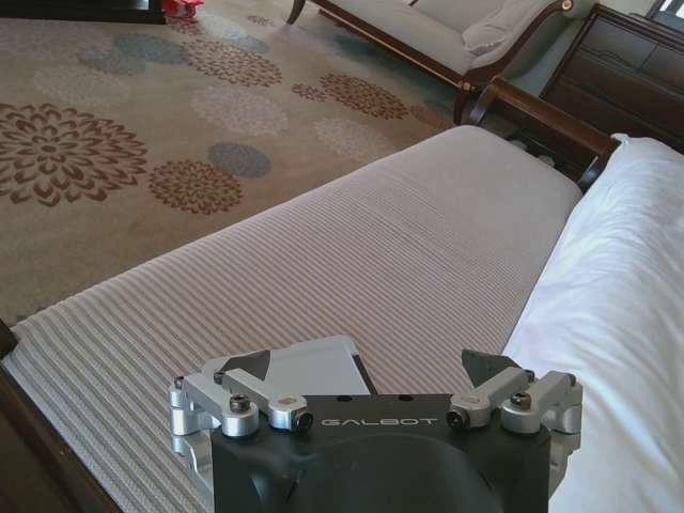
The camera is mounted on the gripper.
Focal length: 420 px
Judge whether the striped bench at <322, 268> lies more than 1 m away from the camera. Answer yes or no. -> no
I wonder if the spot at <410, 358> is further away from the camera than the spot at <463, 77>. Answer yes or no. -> no
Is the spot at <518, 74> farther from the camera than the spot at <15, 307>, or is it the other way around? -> spot at <518, 74>
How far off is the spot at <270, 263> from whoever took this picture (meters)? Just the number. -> 0.63
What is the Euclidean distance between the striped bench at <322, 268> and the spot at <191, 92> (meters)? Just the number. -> 1.64
